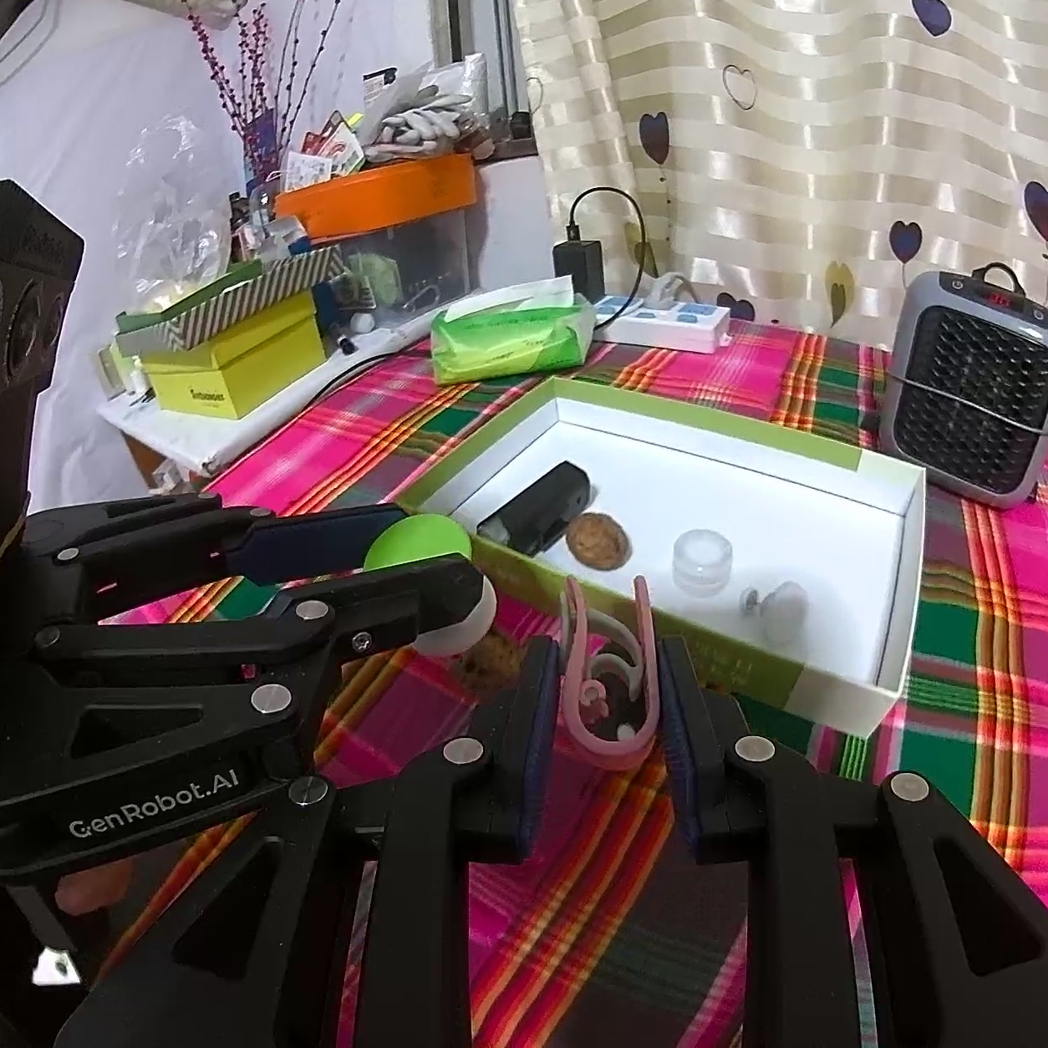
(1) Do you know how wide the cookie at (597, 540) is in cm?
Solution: 2.5
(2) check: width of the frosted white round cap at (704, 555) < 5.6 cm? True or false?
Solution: true
